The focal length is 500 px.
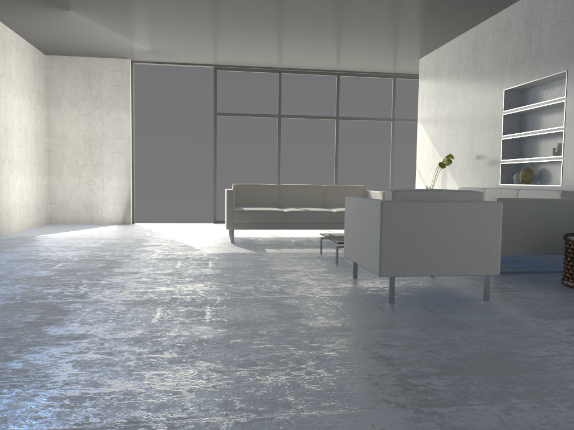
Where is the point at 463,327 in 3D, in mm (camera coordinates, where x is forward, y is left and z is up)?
(2410, -855, -548)

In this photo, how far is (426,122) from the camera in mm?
6991

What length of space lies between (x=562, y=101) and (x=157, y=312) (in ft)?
12.3

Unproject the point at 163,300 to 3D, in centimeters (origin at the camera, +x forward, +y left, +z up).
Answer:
(287, 71, -49)

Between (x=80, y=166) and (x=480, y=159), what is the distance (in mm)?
5603

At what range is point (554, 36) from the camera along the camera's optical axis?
4.38m

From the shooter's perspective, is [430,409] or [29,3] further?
[29,3]

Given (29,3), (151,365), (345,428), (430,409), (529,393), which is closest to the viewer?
(345,428)

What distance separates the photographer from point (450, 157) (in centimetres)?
586

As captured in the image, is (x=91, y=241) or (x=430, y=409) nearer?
(x=430, y=409)

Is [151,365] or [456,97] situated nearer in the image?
[151,365]

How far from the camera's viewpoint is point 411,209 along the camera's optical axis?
9.32 ft

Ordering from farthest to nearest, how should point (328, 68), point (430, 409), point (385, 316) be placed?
point (328, 68) → point (385, 316) → point (430, 409)

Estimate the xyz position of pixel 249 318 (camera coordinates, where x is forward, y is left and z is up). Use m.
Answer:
(2.51, 0.19, -0.53)

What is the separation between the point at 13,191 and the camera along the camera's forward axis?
617 cm

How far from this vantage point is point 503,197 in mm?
4716

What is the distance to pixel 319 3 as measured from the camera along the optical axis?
504cm

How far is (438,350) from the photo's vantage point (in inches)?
81.7

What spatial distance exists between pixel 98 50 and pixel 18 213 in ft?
8.22

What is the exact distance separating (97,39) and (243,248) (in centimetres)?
356

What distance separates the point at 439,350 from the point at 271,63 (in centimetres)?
633

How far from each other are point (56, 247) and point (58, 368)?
139 inches

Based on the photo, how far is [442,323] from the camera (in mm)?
2482
